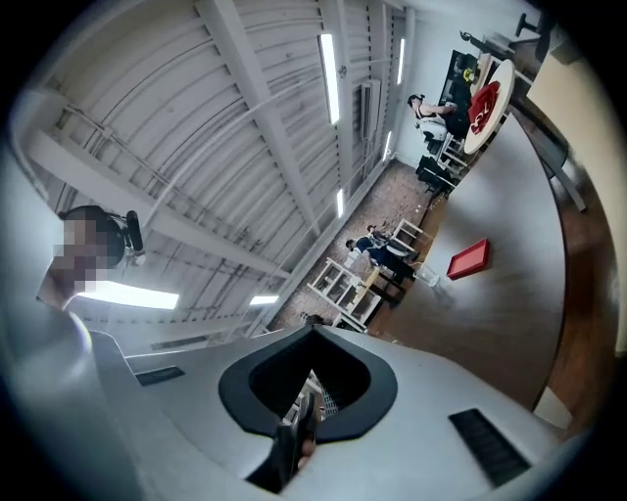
The spot at (379,192) lies at roughly 5.37 m from the camera.
The 3D distance between the spot at (294,173) and the spot at (183,231) comes to 1.95 m.
Seen from the camera, the spot at (183,231) lies at a depth of 1.38 m.
Depth-wise, the spot at (364,273) exceeds the spot at (233,320) by 0.94 m.
The picture puts the spot at (244,214) at a depth of 2.46 m.
From the lens, the spot at (393,180) is about 5.34 m away.
